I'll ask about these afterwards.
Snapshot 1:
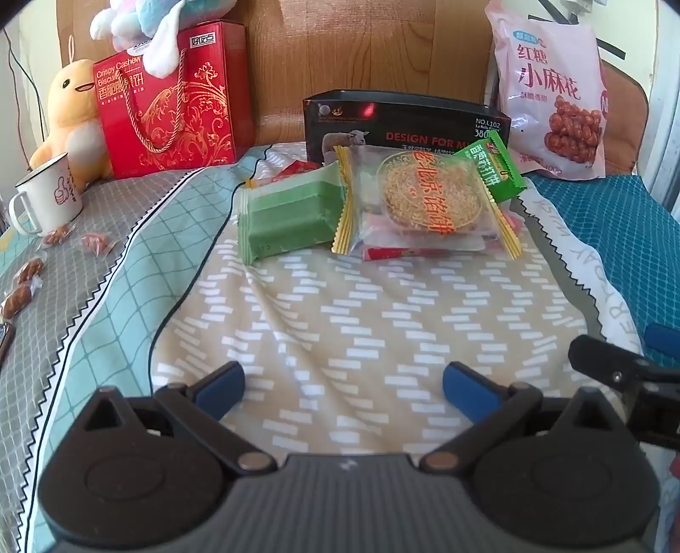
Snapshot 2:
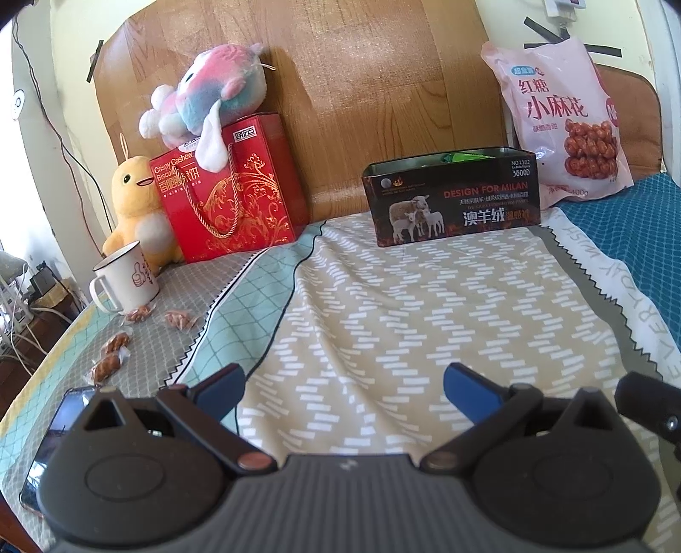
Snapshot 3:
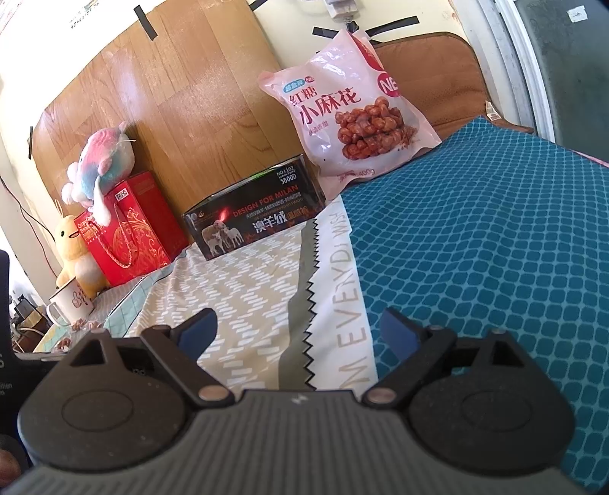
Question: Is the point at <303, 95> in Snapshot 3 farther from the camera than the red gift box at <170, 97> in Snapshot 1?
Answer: Yep

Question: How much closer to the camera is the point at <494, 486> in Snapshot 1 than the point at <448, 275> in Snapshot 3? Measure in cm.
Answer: 12.7 cm

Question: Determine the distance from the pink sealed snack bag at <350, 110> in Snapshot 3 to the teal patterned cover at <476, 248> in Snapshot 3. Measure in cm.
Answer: Roughly 28.5 cm

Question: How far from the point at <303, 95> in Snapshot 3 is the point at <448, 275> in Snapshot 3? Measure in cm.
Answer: Roughly 34.3 cm

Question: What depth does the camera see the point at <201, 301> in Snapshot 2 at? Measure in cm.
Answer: Roughly 34.0 cm

